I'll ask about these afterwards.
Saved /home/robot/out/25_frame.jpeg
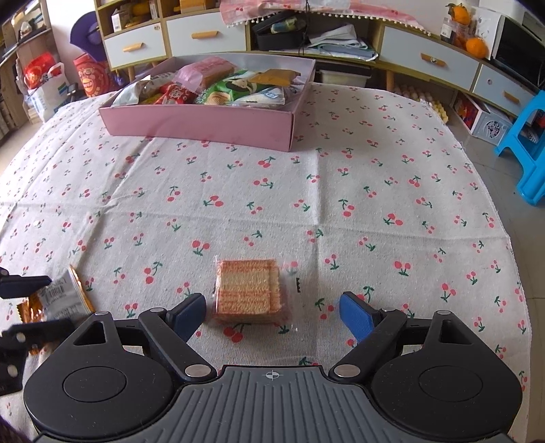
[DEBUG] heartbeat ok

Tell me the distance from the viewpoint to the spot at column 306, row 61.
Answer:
314 millimetres
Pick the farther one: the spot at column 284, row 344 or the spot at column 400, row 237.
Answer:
the spot at column 400, row 237
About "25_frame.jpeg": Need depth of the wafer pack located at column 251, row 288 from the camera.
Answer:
140 millimetres
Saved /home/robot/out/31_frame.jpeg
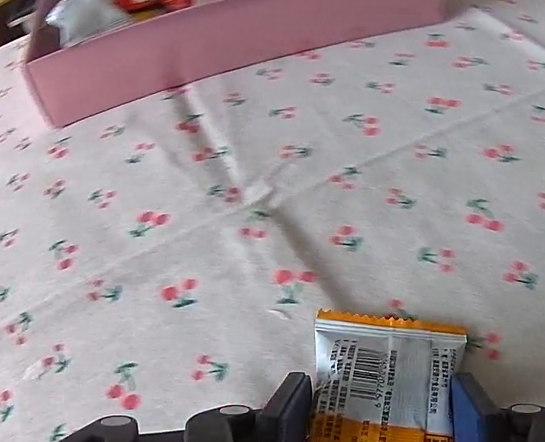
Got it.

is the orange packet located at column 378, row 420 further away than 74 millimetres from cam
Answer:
yes
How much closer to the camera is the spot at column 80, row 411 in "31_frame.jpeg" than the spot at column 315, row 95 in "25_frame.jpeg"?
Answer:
145 millimetres
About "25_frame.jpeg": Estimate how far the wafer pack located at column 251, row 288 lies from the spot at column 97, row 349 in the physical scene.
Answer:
93 millimetres
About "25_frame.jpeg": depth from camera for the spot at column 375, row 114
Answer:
297 millimetres
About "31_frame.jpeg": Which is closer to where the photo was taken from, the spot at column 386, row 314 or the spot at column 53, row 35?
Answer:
the spot at column 386, row 314
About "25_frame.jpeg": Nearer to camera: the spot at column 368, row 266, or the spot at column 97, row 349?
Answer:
the spot at column 97, row 349
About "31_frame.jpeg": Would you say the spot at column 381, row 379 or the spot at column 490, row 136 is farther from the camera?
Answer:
the spot at column 490, row 136
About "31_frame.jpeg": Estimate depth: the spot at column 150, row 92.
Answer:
293 millimetres
